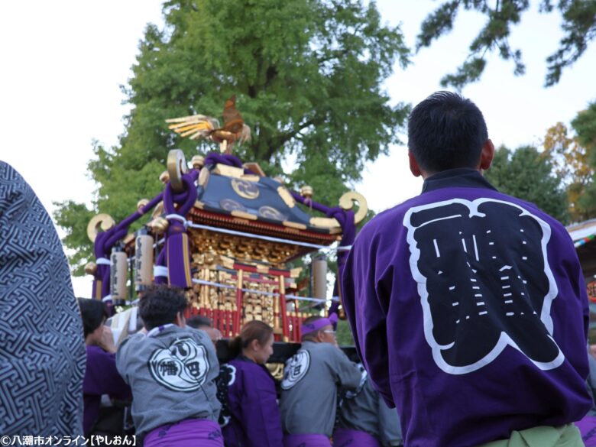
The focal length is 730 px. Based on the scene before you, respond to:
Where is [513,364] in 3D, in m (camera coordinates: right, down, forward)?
(0.49, 0.32, 1.66)

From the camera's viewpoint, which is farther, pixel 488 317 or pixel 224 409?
pixel 224 409

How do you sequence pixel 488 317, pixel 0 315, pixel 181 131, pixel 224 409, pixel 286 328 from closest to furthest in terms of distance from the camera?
pixel 0 315 < pixel 488 317 < pixel 224 409 < pixel 286 328 < pixel 181 131

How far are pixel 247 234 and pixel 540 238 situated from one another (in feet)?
24.0

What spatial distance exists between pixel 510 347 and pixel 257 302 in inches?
299

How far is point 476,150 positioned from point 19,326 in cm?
128

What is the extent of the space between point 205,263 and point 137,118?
7.46 m

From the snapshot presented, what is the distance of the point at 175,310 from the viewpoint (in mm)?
4070

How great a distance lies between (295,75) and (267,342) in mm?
12034

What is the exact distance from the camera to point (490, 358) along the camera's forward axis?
5.50 feet

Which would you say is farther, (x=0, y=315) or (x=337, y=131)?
(x=337, y=131)

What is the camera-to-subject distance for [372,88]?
1762 centimetres

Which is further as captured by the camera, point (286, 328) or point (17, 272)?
point (286, 328)

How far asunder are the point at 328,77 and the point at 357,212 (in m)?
7.79

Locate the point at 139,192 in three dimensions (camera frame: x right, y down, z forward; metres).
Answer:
(-3.24, -0.64, 14.95)

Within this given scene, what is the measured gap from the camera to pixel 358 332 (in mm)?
2031

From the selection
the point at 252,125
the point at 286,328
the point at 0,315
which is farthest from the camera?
the point at 252,125

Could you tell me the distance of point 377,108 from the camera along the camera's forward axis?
663 inches

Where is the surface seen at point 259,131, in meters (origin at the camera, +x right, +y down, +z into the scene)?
(-0.86, -2.05, 16.27)

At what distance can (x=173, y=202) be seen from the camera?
8.35 metres

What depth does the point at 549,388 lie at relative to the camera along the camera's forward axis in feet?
5.45

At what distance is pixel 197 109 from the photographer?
15445 mm

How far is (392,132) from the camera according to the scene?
17125 millimetres
